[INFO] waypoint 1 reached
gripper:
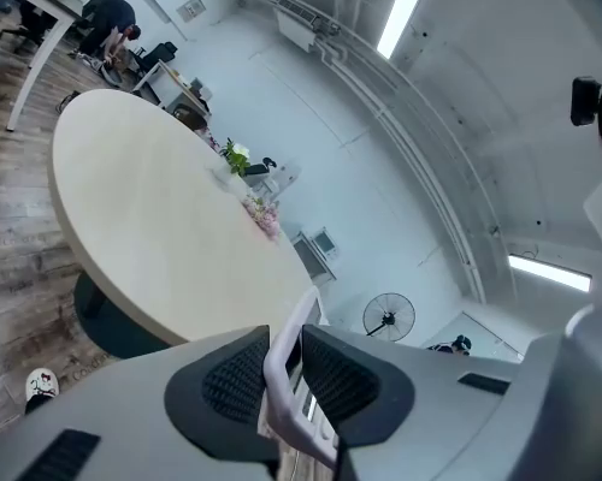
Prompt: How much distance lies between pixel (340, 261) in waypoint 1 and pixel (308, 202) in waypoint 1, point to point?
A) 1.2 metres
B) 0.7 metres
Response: A)

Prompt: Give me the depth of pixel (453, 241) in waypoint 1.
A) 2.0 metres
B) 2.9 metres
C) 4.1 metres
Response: B)

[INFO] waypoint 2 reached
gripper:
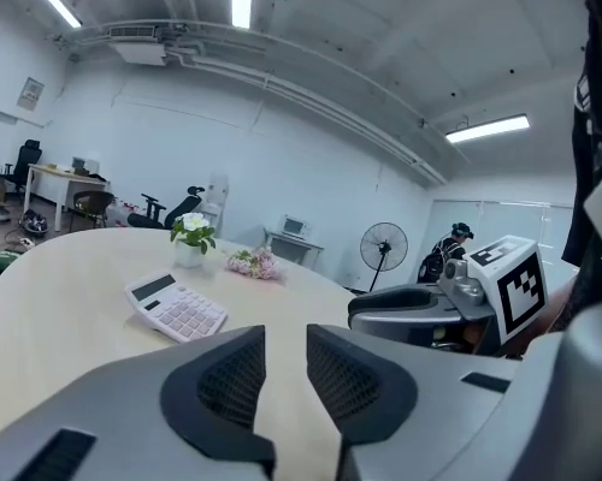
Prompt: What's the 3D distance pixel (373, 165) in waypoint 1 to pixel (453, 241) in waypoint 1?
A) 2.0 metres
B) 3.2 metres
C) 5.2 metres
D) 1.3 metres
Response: A)

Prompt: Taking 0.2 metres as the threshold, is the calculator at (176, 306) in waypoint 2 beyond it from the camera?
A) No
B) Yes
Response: B)

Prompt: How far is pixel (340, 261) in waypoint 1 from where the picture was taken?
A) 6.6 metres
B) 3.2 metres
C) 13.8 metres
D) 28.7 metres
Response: B)

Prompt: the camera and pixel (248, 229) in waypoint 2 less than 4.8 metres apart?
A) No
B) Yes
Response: B)

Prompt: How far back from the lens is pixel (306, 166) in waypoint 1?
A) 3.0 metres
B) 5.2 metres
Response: A)

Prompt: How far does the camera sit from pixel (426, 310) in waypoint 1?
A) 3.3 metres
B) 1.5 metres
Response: A)

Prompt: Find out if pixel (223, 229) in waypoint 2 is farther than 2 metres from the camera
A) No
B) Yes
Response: B)

